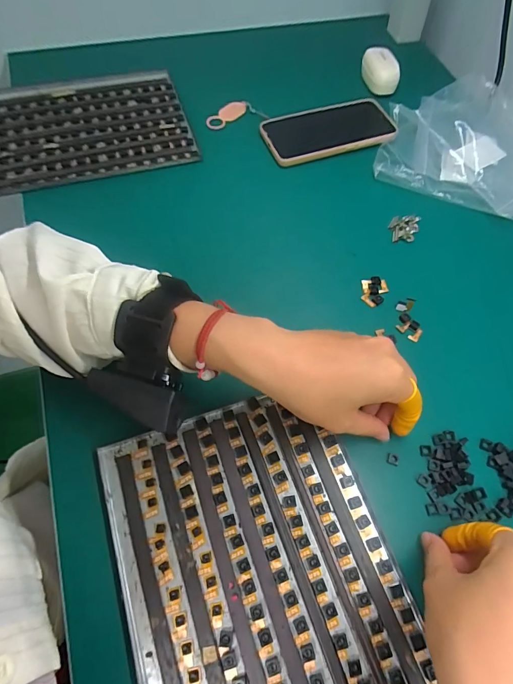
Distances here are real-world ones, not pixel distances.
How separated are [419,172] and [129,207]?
1.133 feet

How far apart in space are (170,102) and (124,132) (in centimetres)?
7.8

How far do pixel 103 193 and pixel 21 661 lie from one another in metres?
0.43

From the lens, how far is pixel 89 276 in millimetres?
258

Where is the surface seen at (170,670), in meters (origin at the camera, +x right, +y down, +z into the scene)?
(-0.054, 0.209, 0.218)

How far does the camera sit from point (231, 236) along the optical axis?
1.665 ft

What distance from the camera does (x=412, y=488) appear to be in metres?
0.27

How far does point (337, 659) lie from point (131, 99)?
0.62 meters

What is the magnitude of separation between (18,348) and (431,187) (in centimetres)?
44.0

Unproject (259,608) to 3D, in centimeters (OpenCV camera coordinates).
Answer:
(0.3, 18.2, 23.1)

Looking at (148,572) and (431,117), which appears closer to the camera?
(148,572)

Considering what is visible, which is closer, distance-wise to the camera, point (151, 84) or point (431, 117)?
point (431, 117)

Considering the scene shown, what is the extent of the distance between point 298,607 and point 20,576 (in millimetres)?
170

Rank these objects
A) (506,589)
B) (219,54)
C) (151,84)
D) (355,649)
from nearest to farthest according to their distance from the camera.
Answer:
1. (506,589)
2. (355,649)
3. (151,84)
4. (219,54)

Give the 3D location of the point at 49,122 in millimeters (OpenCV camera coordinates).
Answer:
(-241, -254, 498)

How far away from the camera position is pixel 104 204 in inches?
18.32

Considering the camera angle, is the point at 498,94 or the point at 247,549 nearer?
the point at 247,549

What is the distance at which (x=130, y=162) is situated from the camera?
1.510 feet

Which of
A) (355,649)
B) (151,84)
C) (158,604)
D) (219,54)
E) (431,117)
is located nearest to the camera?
(355,649)

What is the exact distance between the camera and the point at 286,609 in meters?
0.23

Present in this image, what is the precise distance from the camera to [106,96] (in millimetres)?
516

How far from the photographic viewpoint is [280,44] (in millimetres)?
628

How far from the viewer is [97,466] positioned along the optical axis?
0.29m
